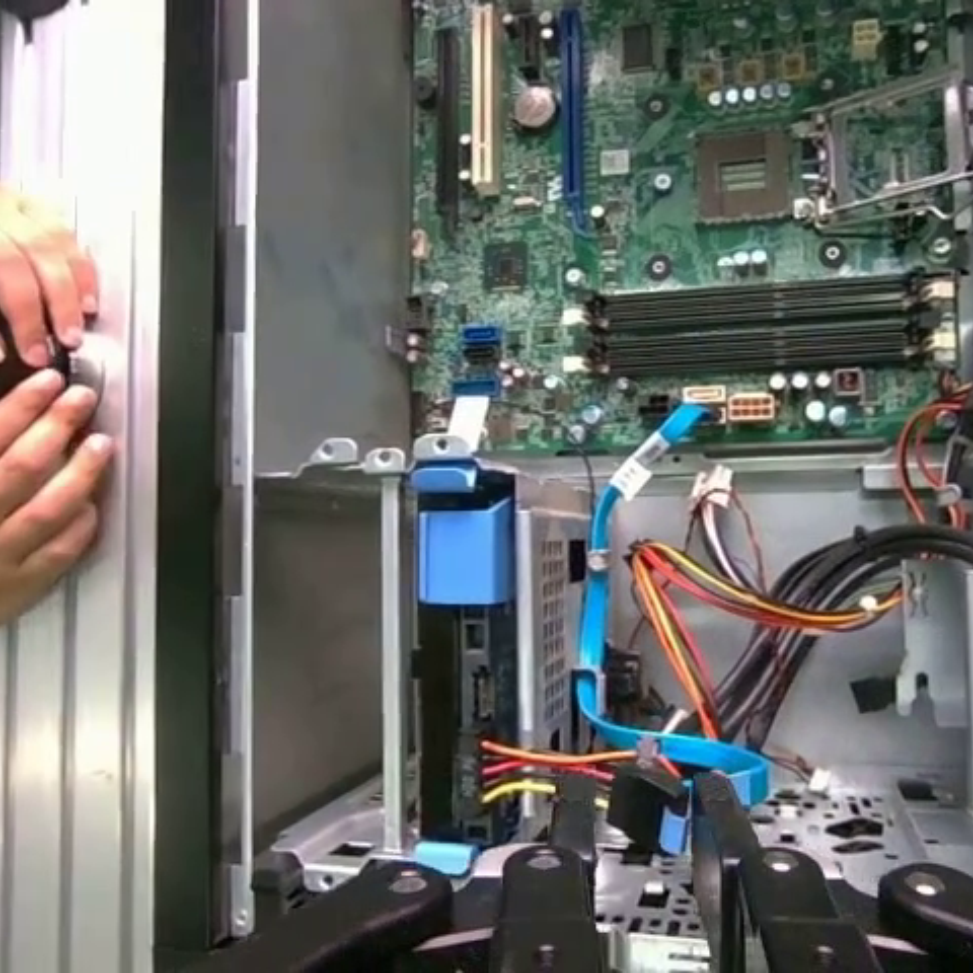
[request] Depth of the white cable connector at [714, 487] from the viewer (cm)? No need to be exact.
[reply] 35 centimeters
